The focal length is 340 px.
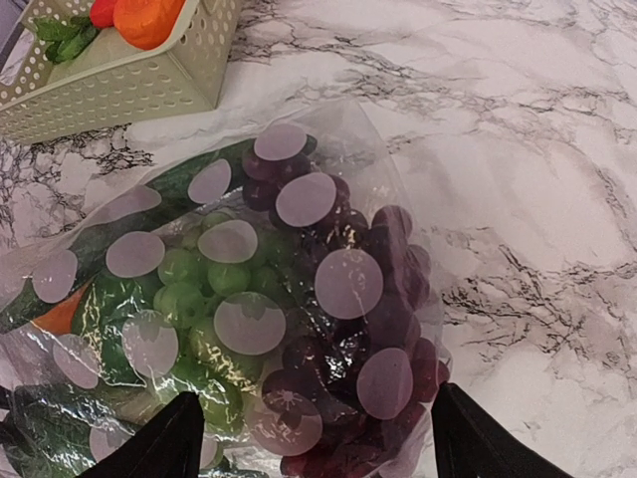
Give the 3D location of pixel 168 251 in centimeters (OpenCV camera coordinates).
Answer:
(-7.6, 0.8, 17.2)

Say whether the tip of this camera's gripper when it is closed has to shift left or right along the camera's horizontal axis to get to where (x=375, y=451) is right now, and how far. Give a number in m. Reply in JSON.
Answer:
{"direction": "right", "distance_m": 0.025}

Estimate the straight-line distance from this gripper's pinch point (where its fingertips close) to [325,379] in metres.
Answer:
0.036

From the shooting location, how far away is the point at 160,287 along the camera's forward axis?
0.161 meters

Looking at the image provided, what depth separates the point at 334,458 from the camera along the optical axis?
0.124 metres

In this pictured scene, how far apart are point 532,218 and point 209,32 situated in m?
0.258

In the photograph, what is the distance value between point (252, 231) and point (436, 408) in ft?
0.381

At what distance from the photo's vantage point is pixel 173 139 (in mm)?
248

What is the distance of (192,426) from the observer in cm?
8.5

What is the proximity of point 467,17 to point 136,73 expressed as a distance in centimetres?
26.1

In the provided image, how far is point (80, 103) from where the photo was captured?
0.214m

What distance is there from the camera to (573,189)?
0.185 metres

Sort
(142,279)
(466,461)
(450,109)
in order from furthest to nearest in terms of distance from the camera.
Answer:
(450,109)
(142,279)
(466,461)

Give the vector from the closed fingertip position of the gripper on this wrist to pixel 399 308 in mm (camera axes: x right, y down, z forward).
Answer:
(35, -21, 44)

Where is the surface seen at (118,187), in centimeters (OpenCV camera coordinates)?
(-15.7, -4.0, 24.9)

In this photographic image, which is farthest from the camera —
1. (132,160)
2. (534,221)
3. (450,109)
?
(132,160)

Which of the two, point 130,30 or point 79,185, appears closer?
point 130,30

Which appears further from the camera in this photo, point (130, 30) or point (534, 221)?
point (130, 30)

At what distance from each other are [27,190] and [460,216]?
1.331 ft

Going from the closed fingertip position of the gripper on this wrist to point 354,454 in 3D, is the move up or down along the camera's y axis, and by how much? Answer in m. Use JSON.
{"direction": "down", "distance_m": 0.040}

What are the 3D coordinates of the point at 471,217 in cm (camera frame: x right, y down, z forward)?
(9.8, -1.2, 19.5)

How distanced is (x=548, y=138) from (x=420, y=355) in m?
0.182

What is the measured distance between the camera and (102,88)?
0.198 meters

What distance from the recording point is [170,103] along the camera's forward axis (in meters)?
0.231

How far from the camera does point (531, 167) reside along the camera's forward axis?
0.194 meters

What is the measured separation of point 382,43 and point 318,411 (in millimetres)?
251

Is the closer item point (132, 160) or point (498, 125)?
point (498, 125)
